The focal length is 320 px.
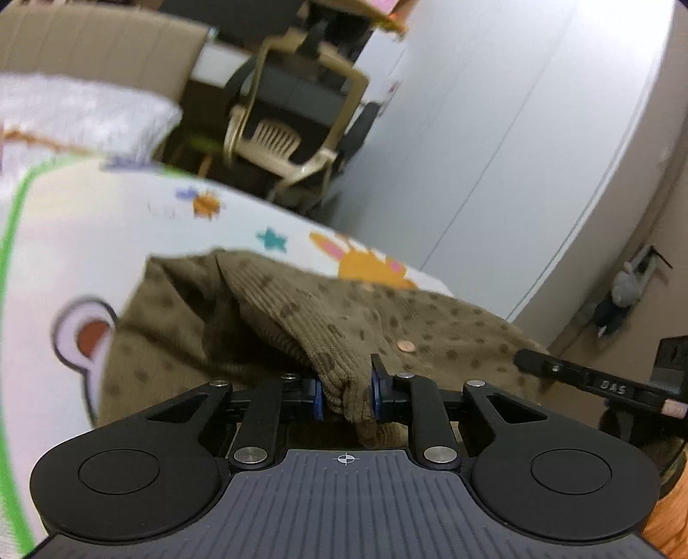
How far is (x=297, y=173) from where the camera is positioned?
3.691 feet

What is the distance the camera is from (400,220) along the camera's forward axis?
1.241m

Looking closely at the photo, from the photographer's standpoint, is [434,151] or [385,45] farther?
[385,45]

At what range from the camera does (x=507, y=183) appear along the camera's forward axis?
2.807 ft

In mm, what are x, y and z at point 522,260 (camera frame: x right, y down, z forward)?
(491, -72, 797)

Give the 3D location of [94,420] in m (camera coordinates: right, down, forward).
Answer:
(-0.147, 0.079, 0.135)

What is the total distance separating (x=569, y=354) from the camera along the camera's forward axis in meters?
1.054

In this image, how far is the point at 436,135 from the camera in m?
1.123

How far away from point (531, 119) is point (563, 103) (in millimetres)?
128

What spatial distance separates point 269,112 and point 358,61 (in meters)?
0.576

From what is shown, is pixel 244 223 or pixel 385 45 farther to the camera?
pixel 385 45

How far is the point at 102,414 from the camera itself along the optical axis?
0.429ft

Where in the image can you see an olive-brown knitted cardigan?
(336,310)

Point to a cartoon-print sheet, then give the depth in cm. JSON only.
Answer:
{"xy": [86, 241], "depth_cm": 23.5}

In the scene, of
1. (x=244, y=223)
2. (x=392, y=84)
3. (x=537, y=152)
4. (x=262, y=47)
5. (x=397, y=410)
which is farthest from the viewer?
(x=392, y=84)

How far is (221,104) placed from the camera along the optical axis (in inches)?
49.67

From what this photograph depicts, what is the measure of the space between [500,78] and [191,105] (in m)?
1.326

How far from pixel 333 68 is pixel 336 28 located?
162mm

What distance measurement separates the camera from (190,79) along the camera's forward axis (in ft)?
3.409
